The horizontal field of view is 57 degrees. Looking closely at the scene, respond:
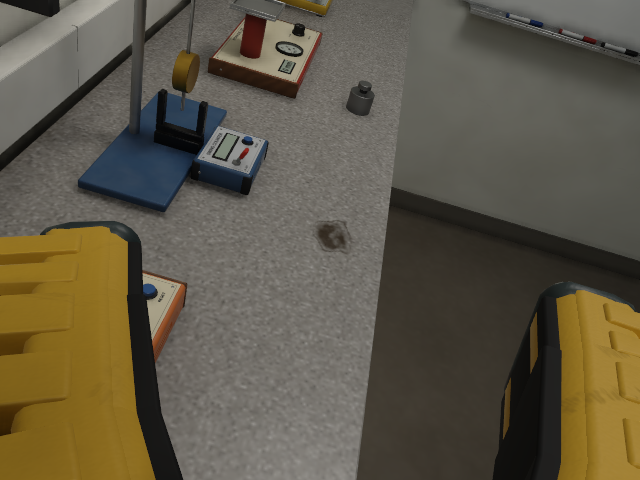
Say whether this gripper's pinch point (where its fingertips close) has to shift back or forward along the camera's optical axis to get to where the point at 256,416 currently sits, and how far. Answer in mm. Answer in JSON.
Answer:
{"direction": "forward", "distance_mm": 575}

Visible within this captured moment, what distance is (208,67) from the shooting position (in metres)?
1.294

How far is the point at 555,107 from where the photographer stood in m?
2.345

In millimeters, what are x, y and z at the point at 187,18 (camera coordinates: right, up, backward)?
(-338, 565, -1513)

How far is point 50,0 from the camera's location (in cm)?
36.9

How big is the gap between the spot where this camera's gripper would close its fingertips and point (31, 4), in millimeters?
356

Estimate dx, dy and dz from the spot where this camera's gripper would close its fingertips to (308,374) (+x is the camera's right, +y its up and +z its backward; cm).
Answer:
(-1.8, -15.2, -63.9)

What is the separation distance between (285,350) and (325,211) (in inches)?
12.72

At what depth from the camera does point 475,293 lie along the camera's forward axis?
2.405 m

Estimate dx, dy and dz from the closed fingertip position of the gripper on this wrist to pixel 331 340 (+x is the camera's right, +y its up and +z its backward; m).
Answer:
(0.013, -0.117, -0.691)

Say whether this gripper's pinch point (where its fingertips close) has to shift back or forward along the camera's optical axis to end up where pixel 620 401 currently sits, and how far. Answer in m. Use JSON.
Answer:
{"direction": "back", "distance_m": 0.030}

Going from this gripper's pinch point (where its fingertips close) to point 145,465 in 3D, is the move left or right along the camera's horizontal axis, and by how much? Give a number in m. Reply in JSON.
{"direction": "left", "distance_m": 0.023}

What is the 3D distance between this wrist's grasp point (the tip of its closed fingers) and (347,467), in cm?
60.3

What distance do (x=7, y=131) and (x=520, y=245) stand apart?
7.758 feet

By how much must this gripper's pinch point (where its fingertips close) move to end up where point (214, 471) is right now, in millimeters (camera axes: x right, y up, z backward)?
(-115, -226, -513)

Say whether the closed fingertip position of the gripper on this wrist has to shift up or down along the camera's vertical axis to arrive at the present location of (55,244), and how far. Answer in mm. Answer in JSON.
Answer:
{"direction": "up", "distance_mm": 19}

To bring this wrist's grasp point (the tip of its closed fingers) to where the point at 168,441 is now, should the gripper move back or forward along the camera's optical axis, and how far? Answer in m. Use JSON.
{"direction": "back", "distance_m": 0.045}

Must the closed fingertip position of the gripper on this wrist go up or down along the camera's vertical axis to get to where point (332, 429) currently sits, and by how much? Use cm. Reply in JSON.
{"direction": "down", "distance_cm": 20.5}

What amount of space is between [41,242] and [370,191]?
1023 millimetres

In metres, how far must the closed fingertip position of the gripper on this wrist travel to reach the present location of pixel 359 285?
0.792
